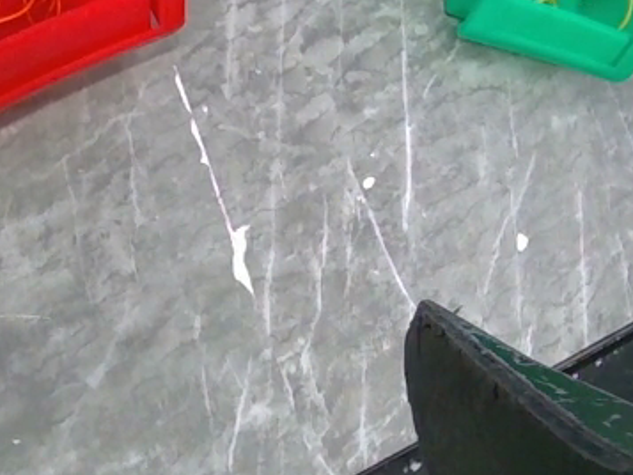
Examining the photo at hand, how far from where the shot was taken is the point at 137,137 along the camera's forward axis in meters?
0.346

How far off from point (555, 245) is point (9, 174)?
1.029 feet

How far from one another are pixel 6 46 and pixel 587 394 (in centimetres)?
24.9

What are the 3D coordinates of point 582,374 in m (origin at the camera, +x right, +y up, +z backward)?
(0.151, -0.079, -0.469)

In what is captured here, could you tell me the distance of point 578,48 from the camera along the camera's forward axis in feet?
1.463

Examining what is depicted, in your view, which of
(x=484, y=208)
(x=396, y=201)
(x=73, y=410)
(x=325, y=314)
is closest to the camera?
(x=73, y=410)

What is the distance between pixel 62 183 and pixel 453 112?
8.89 inches

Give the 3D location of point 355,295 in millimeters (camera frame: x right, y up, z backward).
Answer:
(18, -29, -397)

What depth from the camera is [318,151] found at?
39.5cm

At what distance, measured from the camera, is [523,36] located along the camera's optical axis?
0.428m

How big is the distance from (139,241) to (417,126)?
0.568 ft

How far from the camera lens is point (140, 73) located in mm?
350

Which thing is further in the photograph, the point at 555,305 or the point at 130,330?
the point at 555,305

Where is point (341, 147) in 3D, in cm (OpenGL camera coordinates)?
(1.1, 4.7, -40.2)

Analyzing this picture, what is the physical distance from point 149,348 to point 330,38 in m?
0.189

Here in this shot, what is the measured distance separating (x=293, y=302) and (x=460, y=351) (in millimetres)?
260

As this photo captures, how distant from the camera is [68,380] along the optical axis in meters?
0.318

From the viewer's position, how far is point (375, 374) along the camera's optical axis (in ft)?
1.302

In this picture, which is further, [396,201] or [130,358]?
[396,201]

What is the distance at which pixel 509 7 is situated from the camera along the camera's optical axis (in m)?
0.414

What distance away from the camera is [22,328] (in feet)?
1.017

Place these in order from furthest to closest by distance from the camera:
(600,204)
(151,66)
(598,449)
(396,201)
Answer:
(600,204)
(396,201)
(151,66)
(598,449)

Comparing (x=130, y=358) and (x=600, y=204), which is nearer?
(x=130, y=358)
